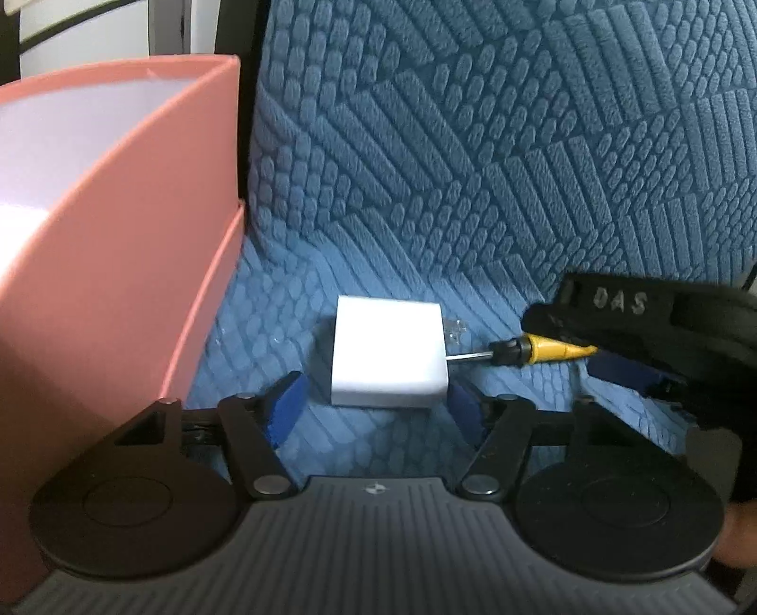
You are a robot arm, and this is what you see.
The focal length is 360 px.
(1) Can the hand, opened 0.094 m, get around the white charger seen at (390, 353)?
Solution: yes
